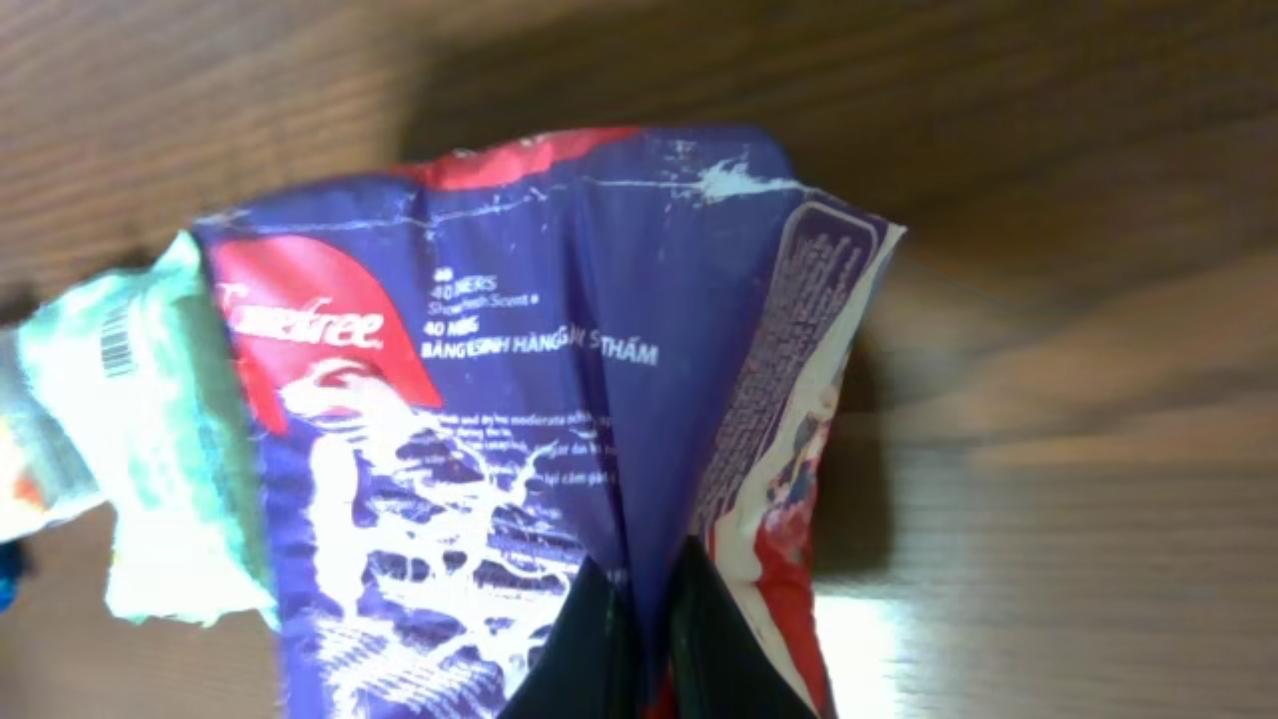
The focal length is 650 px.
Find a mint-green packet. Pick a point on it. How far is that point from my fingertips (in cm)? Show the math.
Where the fingertips would meet: pixel (631, 594), depth ≈ 9.5 cm
Mint-green packet: pixel (122, 346), depth ≈ 19.0 cm
Forward = object depth - fingertip depth = 19.0 - 9.5 = 9.5 cm
Right of the fingertips ≈ -15.1 cm
Down from the fingertips ≈ -3.8 cm
Distance = √(forward² + right² + down²) = √(9.5² + (-15.1)² + (-3.8)²) = 18.2 cm
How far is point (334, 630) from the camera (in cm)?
13.1
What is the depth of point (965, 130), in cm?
12.0
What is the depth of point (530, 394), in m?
0.099
